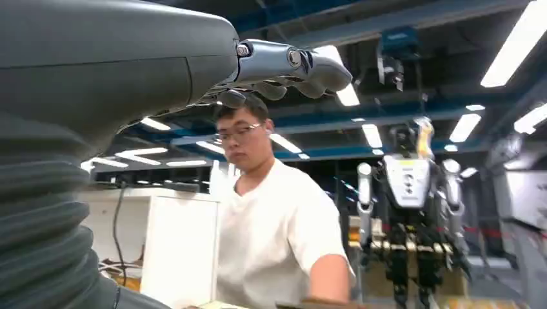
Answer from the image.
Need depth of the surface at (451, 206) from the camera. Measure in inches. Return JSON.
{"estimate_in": 72.6}
